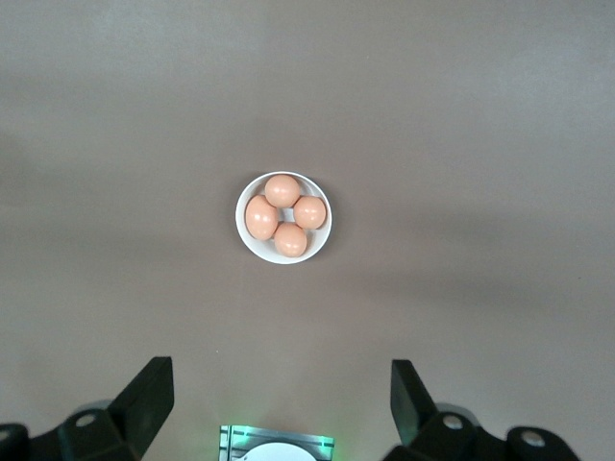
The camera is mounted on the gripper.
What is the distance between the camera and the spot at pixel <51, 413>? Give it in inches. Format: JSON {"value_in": 25.1}
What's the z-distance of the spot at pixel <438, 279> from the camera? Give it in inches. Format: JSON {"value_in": 20.9}
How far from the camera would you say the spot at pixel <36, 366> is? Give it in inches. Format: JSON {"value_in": 23.8}
